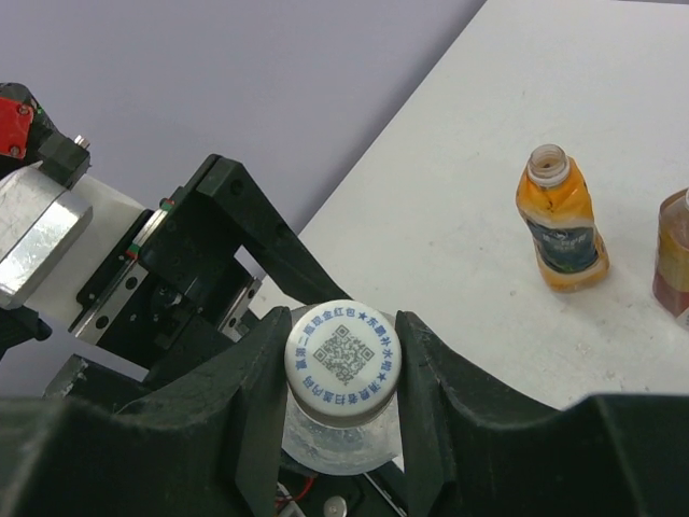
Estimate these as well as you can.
Query: What's the depth of the spot at (152, 377) in this frame (centimeters)? Roughly is fine.
Result: 22 centimetres
Query: What distance is the spot at (634, 30) from the camera at (centimeters)? Roughly is fine.
Result: 63 centimetres
Query: For my depth test, please say which of the spot at (436, 267) and the spot at (523, 346) is the farther object.
Result: The spot at (436, 267)
Query: the spot at (278, 96) vs the spot at (286, 383), which is further away
Result: The spot at (278, 96)
Query: How far away does the spot at (389, 182) sit from the point where this was shot (centimeters)? Roughly is fine.
Result: 74 centimetres
